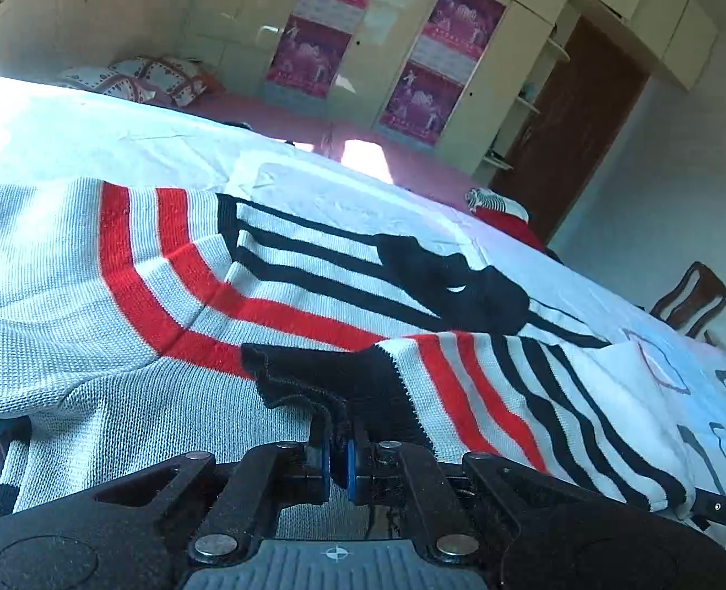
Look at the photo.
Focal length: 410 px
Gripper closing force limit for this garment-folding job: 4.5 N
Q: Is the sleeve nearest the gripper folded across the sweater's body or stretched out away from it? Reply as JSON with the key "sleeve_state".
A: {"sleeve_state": "folded across the body"}
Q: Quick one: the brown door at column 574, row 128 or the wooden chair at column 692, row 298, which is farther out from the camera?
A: The brown door
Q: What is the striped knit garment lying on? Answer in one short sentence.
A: It is lying on a surface covered with a pale, mostly white cloth.
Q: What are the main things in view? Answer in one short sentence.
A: A striped knit sweater, a black gripper, pillows, pink posters, cabinets, a brown door and a wooden chair are in view.
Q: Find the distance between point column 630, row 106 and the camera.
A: 2.73 metres
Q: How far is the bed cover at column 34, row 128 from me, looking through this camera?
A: 0.24 metres
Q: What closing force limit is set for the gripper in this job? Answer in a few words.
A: 4.5 N
